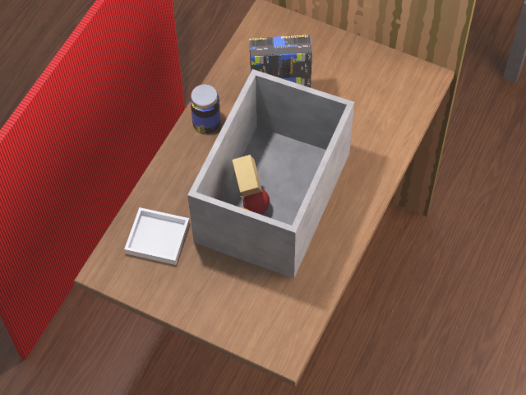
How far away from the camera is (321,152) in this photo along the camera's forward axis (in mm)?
2918

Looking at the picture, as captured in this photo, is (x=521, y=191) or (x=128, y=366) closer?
(x=128, y=366)

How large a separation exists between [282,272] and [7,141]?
73.6cm

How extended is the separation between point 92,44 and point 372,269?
1.148 meters

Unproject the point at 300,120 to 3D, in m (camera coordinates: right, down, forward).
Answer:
(0.092, -0.189, 2.859)

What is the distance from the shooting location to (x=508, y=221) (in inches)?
144.70

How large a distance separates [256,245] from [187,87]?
4.572 feet

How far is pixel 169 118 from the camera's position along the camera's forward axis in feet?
12.437

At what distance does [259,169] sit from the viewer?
2894mm

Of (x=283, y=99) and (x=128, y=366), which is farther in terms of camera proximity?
(x=128, y=366)

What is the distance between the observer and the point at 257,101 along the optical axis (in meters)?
2.864

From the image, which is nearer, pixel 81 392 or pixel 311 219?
pixel 311 219

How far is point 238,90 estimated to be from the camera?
3025 mm

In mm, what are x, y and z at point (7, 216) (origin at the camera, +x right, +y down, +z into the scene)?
(-652, 47, 2965)

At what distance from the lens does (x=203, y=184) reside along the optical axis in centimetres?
264.9

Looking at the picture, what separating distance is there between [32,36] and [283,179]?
1570 mm

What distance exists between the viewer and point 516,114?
3.888 m

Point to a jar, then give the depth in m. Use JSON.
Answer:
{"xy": [205, 109], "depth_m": 2.865}
